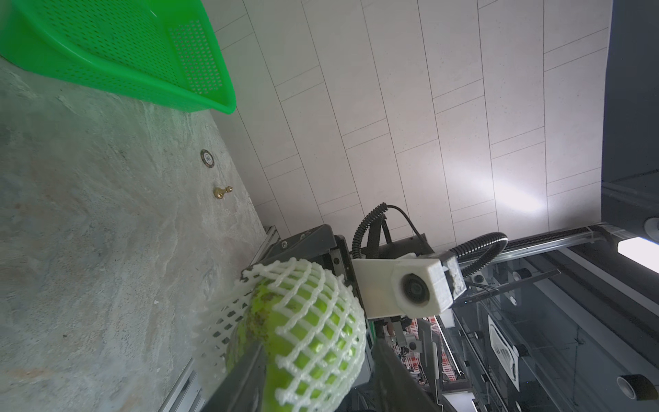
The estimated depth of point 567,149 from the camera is 57.8 cm.
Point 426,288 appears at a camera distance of 15.8 cm.
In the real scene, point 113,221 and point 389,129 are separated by 59.7 cm, point to point.
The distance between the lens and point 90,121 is 30.4 cm.
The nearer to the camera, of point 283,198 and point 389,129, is point 389,129.
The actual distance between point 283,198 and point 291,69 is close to 33.2 cm.
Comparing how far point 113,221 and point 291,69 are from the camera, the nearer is point 113,221.
